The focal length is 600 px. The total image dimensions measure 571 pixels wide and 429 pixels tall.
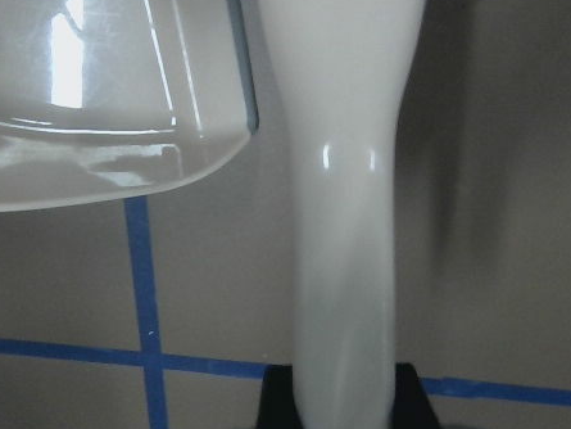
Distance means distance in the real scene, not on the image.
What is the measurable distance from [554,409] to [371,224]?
196 millimetres

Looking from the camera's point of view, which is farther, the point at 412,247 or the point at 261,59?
the point at 412,247

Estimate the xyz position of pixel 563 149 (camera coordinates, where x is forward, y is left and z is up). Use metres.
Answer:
(0.213, -0.101, 0.023)

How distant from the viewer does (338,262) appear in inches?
5.26

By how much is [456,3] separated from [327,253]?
0.354 feet

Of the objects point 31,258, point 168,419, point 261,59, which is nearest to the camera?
point 261,59

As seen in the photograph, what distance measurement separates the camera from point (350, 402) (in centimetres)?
13.5

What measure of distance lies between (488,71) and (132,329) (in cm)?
18.9

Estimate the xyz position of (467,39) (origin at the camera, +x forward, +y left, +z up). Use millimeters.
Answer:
(197, -61, 59)

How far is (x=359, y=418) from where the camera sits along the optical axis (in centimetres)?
13.6

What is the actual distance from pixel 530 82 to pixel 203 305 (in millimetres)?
161

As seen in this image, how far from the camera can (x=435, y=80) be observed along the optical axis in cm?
20.5

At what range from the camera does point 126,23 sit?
206mm

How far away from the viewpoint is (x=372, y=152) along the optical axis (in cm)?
13.1

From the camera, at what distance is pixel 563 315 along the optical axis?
249 millimetres

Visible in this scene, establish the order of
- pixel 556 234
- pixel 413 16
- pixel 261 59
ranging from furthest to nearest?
pixel 556 234 → pixel 261 59 → pixel 413 16

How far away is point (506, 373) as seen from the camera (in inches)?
10.55

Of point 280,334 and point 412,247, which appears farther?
point 280,334

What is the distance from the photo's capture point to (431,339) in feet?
0.863

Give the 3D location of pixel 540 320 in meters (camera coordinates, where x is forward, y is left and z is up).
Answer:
(0.252, -0.108, -0.045)

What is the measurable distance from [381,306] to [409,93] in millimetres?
100

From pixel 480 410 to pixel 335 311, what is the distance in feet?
0.589

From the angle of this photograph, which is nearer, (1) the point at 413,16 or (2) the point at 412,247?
(1) the point at 413,16
